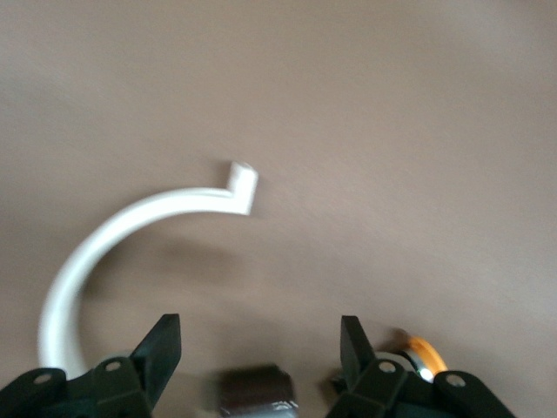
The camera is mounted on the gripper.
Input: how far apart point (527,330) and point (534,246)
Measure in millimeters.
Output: roughly 79 mm
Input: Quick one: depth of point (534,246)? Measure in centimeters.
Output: roughly 29.0 cm
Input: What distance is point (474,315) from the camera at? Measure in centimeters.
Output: roughly 28.1 cm
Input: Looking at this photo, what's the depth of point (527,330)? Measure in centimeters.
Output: roughly 30.2 cm
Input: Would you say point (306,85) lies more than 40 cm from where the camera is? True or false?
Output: false
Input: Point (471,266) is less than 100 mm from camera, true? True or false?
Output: false
